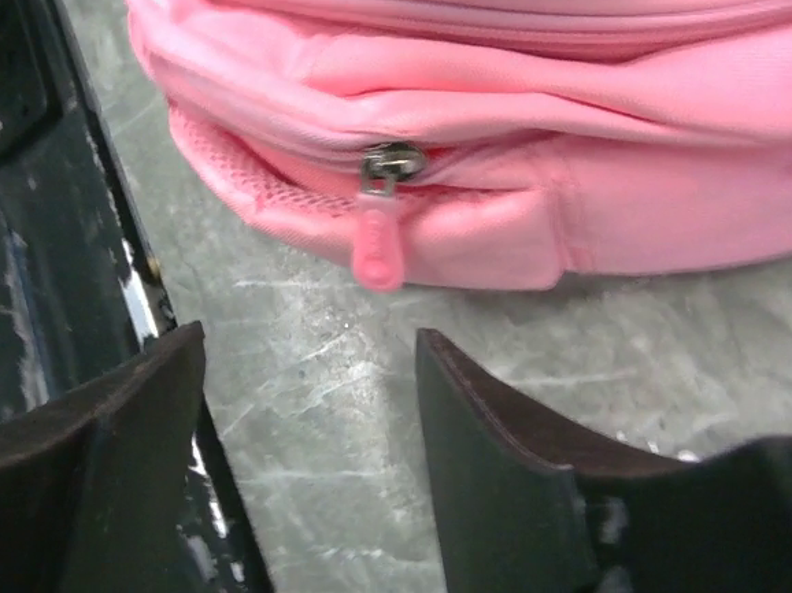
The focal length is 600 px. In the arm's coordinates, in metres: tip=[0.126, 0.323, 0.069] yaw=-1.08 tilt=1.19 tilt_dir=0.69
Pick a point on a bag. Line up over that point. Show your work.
Bag: pixel (492, 112)
Spot straight below the gripper: (392, 363)
Error right in the picture ≈ 0.051 m
Error up in the picture ≈ 0.044 m
Picture right, in the arm's axes = (cos(yaw), sin(yaw)) = (cos(-1.08), sin(-1.08)) = (0.471, -0.882)
Picture up, in the arm's axes = (-sin(yaw), cos(yaw)) = (0.882, 0.471)
Move = error right × picture right + error up × picture up = 0.051 × (0.471, -0.882) + 0.044 × (0.882, 0.471) = (0.063, -0.024) m
New position = tip + move = (0.126, 0.323) + (0.063, -0.024) = (0.189, 0.299) m
Length of the move = √(0.063² + (-0.024)²) = 0.067 m
Lined up already (within 0.02 m)? 0.067 ≥ 0.02, so no
